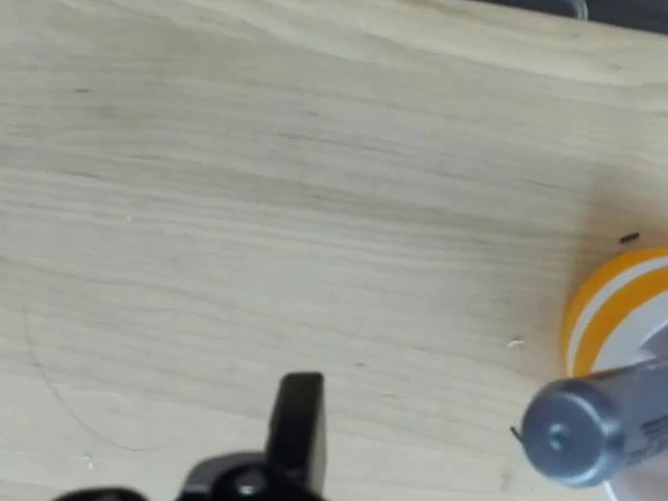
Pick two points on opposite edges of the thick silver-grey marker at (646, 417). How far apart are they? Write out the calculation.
Physical span ≈ 1.9 cm
Endpoints: (635, 365), (656, 457)
Span in the image = √((656 - 635)² + (457 - 365)²) = 94 px
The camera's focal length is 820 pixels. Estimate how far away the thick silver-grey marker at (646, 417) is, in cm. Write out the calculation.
Distance from the camera = focal length · physical span / span in the image = 820 · 1.9 / 94 = 16.6 cm
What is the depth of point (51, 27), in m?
0.264
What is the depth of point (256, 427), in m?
0.296
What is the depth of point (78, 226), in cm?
28.0
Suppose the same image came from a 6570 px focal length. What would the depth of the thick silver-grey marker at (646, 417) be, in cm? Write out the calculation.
Distance from the camera = focal length · physical span / span in the image = 6570 · 1.9 / 94 = 132.8 cm
